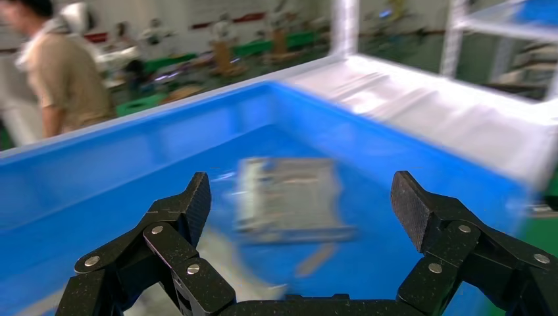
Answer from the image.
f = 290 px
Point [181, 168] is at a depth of 42.4cm.
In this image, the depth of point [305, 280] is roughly 28.0cm.
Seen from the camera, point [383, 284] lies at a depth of 27.3cm.
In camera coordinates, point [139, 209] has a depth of 35.7cm.
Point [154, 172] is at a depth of 41.7cm.
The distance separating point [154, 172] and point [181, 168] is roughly 3.8cm.
